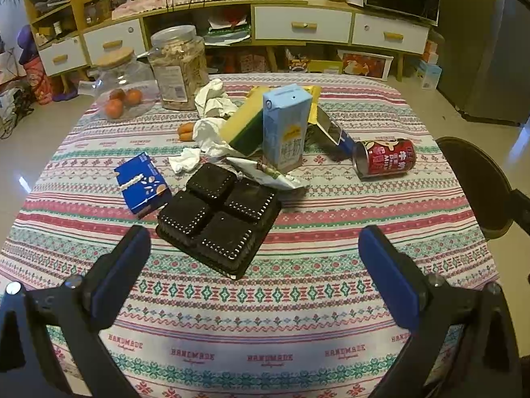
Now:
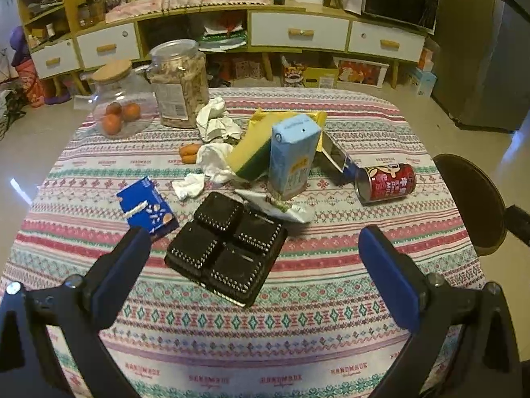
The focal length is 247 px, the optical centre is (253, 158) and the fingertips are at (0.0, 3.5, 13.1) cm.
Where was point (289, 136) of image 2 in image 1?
[279, 102]
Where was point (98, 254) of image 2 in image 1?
[92, 228]
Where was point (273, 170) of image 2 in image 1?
[266, 142]
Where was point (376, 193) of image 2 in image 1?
[373, 167]
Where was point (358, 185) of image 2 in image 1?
[356, 161]
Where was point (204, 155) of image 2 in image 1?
[200, 130]
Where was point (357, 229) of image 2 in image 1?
[355, 203]
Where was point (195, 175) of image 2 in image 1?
[191, 150]
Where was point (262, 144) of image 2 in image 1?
[254, 115]
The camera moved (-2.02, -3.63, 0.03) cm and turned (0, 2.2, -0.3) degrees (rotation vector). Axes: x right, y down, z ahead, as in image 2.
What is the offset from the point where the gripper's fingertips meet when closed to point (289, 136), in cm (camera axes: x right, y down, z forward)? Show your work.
Same point in image 1: (279, 102)
Lens distortion: small
Without the rotation = (279, 102) rotated by (0, -2.2, 0.3) degrees = (270, 102)
Shift in y = 102 − 136 = -34 px
Pixels from centre = 102 − 158 = -56 px
Depth = (focal length × move down − pixels from centre × move ahead) / shift = (247 × (-3.63) − (-56) × 0.03) / (-34) = (-896.61 − (-1.68)) / (-34) = -894.93 / (-34) = 26.3 cm
Right of the camera = (x − centre x) × depth / focal length = (289 − 253) × 26.3 / 247 = 3.8 cm
Down from the camera = (y − centre y) × depth / focal length = (136 − 158) × 26.3 / 247 = -2.3 cm
Offset = (right, down, depth) − fingertips = (3.8, -2.3, 26.3) − (0.0, 3.5, 13.1) = (3.8, -5.8, 13.2) cm
Is that point where the fingertips would close? no
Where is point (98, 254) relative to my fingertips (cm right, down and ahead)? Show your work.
Same point in image 1: (92, 228)
Lens distortion: too large to triangulate
Depth ≈ 26.2 cm
Right of the camera ≈ -20.4 cm
Down from the camera ≈ 12.7 cm
Offset = (right, down, depth) − fingertips = (-20.4, 12.7, 26.2) − (0.0, 3.5, 13.1) = (-20.4, 9.2, 13.1) cm
Is that point where the fingertips would close? no
